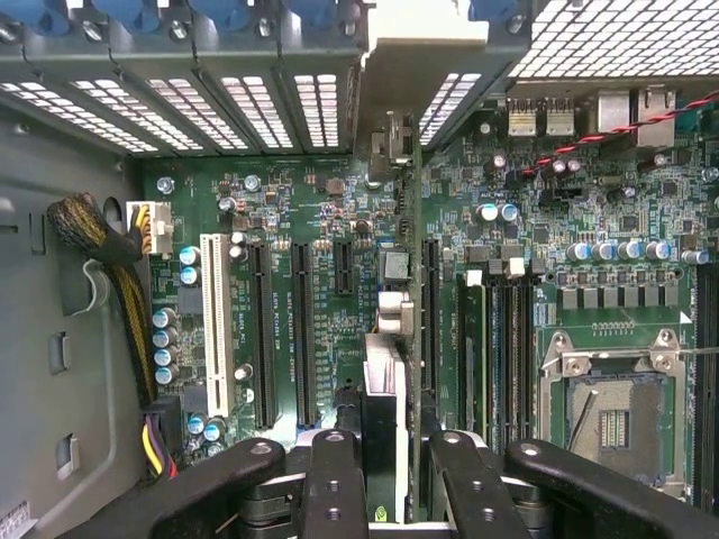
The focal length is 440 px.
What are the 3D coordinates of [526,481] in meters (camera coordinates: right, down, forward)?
(0.037, 0.046, 0.098)

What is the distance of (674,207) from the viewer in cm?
22.2

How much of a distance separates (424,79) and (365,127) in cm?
4.4

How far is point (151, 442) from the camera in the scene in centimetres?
18.7

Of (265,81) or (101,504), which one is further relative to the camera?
(101,504)

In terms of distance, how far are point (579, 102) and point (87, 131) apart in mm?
210

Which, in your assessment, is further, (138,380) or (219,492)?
(138,380)

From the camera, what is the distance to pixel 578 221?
0.722 feet

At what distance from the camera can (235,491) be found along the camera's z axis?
9.2 centimetres

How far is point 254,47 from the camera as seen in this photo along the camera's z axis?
0.11 metres

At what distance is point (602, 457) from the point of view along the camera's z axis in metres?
0.23

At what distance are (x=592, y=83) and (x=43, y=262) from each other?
22.2 centimetres

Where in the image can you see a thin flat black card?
(382, 394)

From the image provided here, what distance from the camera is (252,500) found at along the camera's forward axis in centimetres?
9.4

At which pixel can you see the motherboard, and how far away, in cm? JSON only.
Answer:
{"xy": [562, 314], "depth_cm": 22.2}

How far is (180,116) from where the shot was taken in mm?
150

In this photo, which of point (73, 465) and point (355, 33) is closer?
point (355, 33)

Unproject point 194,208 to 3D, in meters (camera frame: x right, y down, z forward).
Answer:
(-0.079, -0.032, 0.213)

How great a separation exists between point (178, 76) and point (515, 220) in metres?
0.16
